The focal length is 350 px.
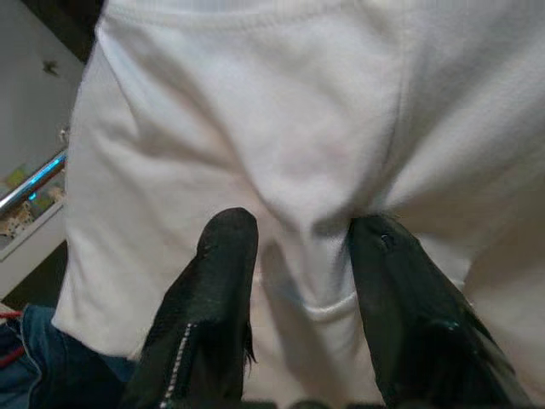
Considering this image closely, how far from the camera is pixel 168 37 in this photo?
0.11 meters

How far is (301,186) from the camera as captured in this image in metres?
0.09

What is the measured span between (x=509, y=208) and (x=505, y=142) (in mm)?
24

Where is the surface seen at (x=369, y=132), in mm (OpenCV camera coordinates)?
(22, -17, 80)

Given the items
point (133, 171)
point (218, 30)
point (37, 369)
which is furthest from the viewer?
point (37, 369)

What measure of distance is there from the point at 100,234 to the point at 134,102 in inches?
3.49

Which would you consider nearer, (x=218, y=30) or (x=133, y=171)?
(x=218, y=30)

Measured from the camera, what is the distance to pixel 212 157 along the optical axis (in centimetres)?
11.4

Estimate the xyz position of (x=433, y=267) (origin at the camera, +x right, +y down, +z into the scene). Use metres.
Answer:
(0.033, 0.013, 0.072)

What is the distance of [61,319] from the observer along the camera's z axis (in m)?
0.22

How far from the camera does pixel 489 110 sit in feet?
0.25

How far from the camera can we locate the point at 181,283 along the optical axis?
69 millimetres

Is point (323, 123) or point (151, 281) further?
point (151, 281)

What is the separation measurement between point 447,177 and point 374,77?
31 millimetres

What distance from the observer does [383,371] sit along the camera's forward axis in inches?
2.89

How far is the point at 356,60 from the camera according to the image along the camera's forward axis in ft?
0.26

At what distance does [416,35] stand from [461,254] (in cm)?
7.5

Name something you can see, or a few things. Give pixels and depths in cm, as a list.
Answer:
- white shirt [281,128]: 9.4 cm
